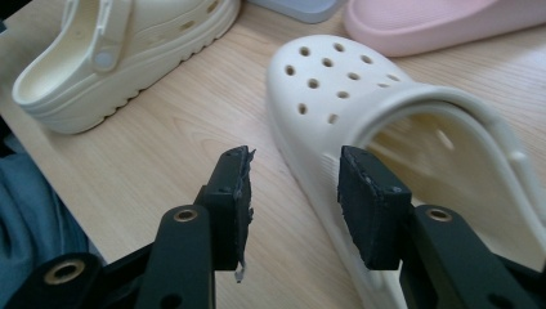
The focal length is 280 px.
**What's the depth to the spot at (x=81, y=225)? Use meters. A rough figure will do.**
0.25

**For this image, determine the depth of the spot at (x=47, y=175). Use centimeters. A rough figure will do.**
29

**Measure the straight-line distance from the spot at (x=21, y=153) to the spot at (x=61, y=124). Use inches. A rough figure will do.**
3

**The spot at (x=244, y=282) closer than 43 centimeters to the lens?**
yes

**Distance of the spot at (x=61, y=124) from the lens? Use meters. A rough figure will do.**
0.28

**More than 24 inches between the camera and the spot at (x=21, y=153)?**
no

